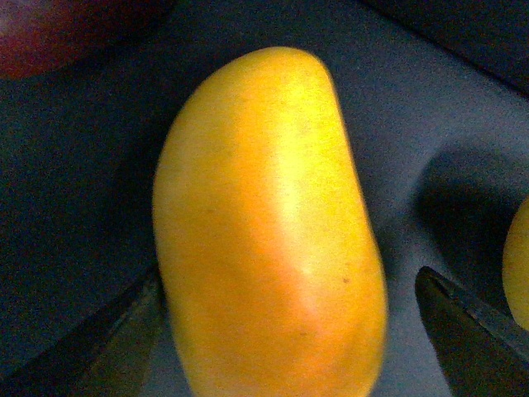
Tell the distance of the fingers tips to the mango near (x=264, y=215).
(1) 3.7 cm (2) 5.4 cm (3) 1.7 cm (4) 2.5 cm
1
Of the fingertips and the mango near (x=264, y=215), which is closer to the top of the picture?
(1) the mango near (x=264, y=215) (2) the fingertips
1
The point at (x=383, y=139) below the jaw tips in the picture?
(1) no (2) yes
1
